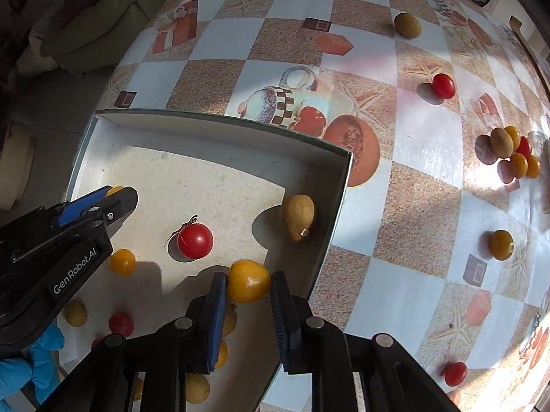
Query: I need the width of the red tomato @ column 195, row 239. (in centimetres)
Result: 2.3
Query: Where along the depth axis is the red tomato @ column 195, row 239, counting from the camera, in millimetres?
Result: 140
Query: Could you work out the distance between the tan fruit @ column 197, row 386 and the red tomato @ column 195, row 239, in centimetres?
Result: 10.8
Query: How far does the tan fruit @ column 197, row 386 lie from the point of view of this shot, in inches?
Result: 5.3
